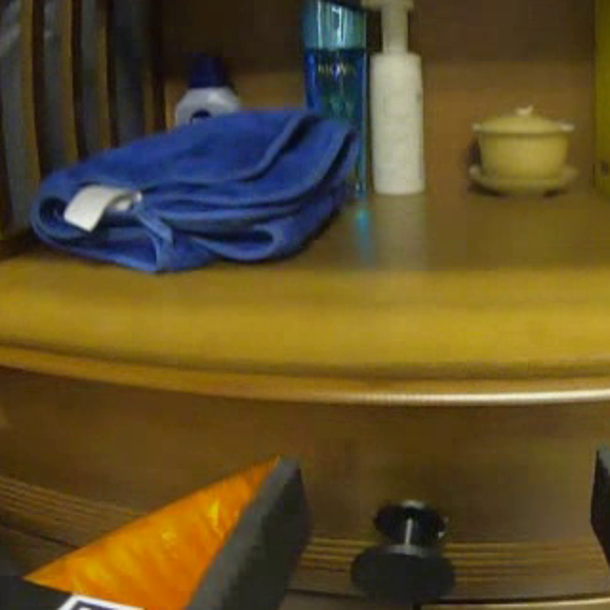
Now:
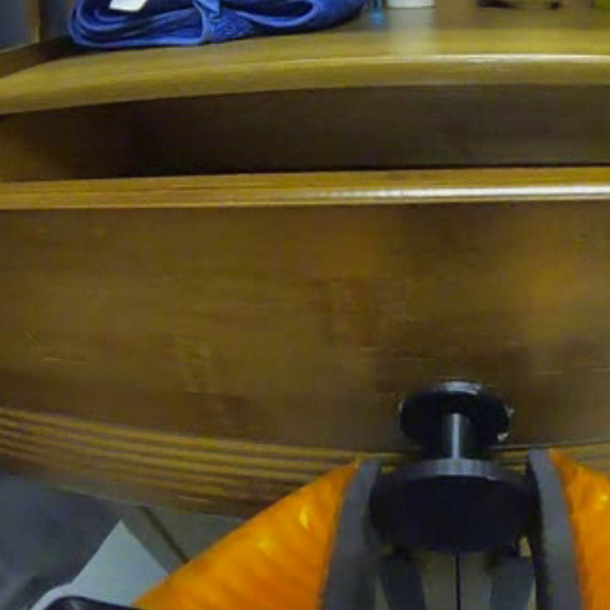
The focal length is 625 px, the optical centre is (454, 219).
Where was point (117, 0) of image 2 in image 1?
[70, 211]
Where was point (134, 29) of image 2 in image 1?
[91, 241]
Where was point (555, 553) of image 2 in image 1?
on the gripper
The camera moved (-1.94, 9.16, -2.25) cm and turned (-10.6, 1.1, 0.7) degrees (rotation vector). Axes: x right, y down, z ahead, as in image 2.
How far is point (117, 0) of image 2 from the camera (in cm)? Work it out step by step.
Same point in image 1: (70, 211)
Lens distortion: too large to triangulate
Depth by eye ≈ 32.1 cm
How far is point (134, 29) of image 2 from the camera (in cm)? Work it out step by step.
Same point in image 1: (91, 241)
Lens distortion: too large to triangulate
Depth by eye ≈ 33.4 cm
